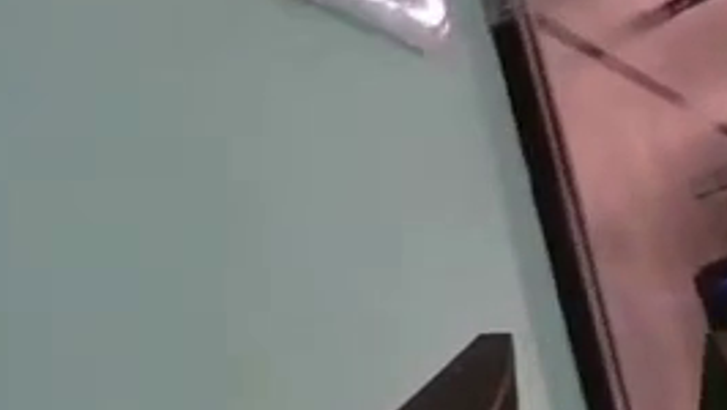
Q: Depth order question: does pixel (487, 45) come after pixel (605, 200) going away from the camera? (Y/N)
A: N
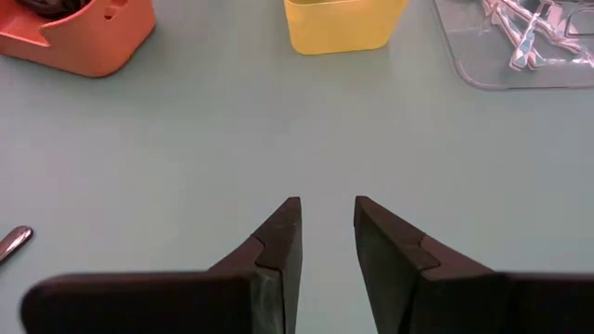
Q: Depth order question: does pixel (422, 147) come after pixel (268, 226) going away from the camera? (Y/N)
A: Y
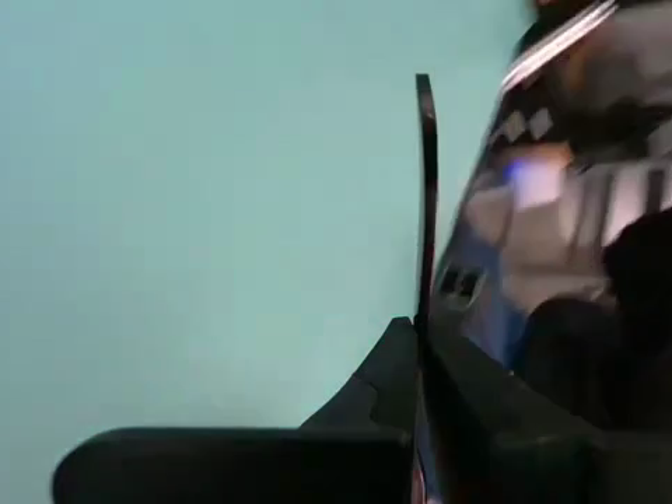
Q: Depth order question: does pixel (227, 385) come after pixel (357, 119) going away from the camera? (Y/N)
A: N
